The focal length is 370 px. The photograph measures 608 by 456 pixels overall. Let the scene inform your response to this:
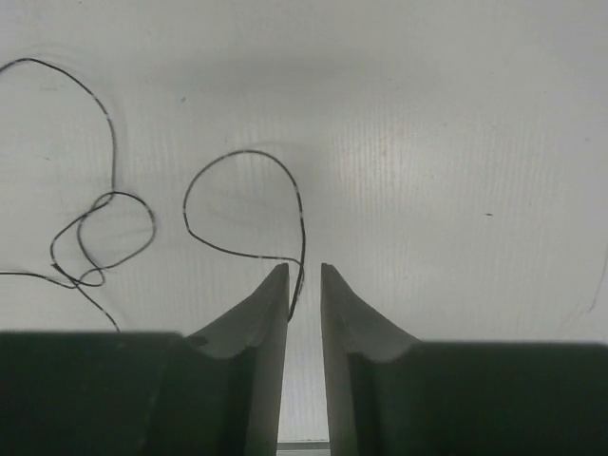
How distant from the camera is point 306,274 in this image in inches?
10.76

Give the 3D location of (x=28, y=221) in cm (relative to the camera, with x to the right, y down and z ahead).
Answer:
(-20.2, -0.4, 26.3)

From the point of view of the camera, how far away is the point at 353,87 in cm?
24.4

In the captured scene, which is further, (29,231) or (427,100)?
(29,231)

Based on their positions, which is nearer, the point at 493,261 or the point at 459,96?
the point at 459,96

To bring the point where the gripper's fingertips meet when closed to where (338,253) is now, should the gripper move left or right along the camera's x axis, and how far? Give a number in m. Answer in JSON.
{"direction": "right", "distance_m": 0.024}

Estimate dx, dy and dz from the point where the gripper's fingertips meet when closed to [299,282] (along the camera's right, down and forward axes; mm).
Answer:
(-4, 23, 125)

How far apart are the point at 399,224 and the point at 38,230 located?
26.2 centimetres

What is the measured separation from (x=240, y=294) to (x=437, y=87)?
7.93 inches

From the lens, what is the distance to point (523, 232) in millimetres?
262

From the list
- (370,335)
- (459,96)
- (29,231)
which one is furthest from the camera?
(29,231)

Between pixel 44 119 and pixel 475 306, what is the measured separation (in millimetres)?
337

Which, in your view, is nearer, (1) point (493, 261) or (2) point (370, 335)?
(2) point (370, 335)

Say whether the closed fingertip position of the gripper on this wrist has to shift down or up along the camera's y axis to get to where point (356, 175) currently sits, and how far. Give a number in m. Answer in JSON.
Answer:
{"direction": "up", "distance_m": 0.054}

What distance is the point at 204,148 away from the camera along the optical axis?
10.14 inches

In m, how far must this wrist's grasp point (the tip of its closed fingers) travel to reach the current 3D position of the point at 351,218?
0.122

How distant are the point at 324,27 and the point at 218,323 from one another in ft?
0.710

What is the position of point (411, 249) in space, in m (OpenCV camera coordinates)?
(0.076, 0.015, 0.267)

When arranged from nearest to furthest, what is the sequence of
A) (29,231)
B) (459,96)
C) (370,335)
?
(370,335) < (459,96) < (29,231)

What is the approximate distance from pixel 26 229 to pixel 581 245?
1.324 ft

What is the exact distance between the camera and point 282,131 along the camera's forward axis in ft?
0.827

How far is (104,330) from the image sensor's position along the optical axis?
279 mm

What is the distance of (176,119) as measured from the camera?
9.97 inches

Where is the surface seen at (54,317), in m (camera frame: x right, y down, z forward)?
(-0.194, 0.069, 0.277)

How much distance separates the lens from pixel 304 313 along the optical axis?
0.925ft

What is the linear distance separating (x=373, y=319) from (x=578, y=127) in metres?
0.246

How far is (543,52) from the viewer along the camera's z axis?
23.8 centimetres
